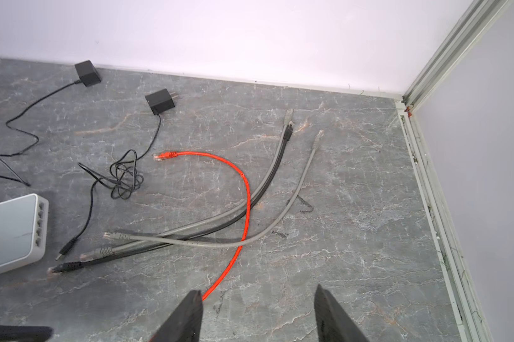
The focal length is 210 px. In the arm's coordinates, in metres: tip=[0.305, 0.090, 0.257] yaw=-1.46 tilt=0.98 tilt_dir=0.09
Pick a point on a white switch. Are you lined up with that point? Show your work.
White switch: pixel (13, 233)
Going straight down, the gripper lands at: (251, 306)
Gap right in the image: about -0.363 m
Gap up in the image: about 0.093 m
Image right, in the arm's axes = (cos(yaw), sin(yaw)) = (cos(-1.46), sin(-1.46)) = (0.111, -0.994)
Image up, in the arm's axes = (-sin(yaw), cos(yaw)) = (0.994, 0.111)
Move = gap right * image right + gap up * image up = -0.363 * (0.111, -0.994) + 0.093 * (0.994, 0.111) = (0.052, 0.371) m
New position = tip + move = (0.305, 0.090) + (0.052, 0.371) = (0.357, 0.461) m
Length of the move = sqrt(0.052^2 + 0.371^2) = 0.375 m
Lined up (within 0.02 m)? 0.375 >= 0.02, so no
